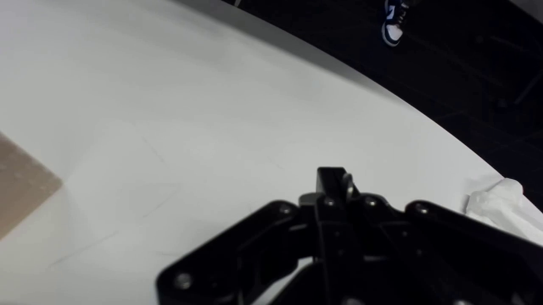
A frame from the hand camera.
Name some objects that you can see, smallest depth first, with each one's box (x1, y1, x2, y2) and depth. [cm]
1. brown cardboard box: [0, 133, 62, 238]; 14.2 cm
2. white cloth: [466, 178, 543, 245]; 32.0 cm
3. black and white sneaker: [382, 0, 409, 47]; 146.7 cm

